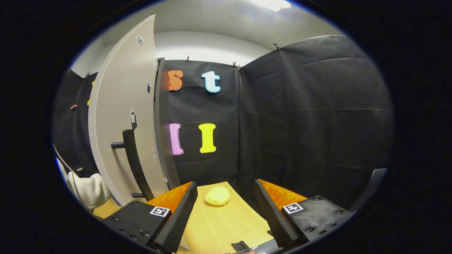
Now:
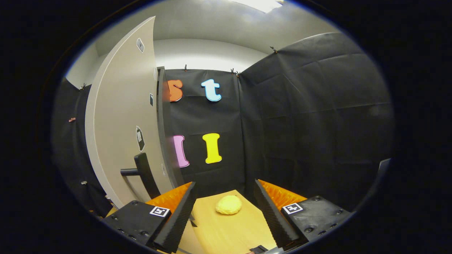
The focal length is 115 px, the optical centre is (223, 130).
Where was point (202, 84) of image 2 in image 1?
[203, 75]
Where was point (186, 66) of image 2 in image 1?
[188, 58]
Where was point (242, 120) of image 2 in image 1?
[239, 113]
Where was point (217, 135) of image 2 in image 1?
[213, 126]
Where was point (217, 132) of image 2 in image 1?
[213, 122]
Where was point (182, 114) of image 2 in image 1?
[180, 103]
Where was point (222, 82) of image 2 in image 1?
[222, 74]
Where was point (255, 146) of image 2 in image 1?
[249, 140]
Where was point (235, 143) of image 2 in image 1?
[231, 135]
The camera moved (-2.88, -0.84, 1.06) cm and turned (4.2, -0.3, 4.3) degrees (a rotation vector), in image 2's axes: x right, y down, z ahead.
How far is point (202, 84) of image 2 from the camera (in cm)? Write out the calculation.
Match in image 1: (203, 75)
Lens distortion: too large to triangulate
Depth by eye ≈ 96.3 cm
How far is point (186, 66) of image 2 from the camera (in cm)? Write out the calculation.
Match in image 1: (188, 58)
Lens distortion: too large to triangulate
Depth by eye ≈ 92.2 cm
